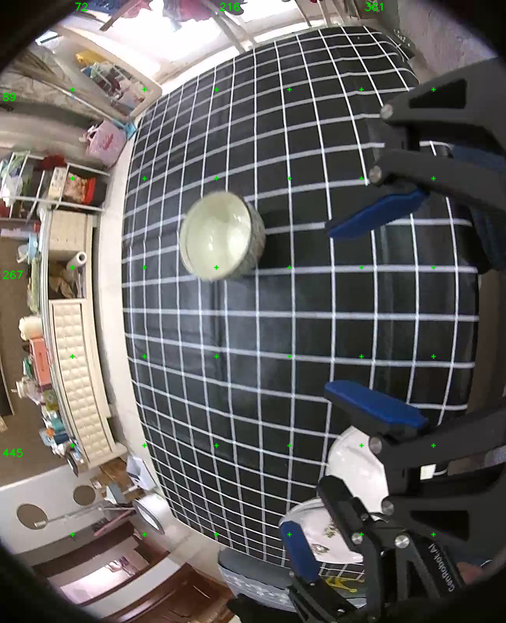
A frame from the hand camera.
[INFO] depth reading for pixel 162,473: 0.433 m
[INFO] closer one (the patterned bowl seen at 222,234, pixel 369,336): pixel 369,336
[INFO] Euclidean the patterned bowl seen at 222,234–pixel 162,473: 0.541 m
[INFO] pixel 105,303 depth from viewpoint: 1.226 m
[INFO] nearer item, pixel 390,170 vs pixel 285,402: pixel 390,170
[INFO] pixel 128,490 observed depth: 1.098 m
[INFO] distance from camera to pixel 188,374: 0.352 m
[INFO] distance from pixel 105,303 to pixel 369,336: 1.479 m
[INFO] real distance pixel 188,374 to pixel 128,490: 1.613 m
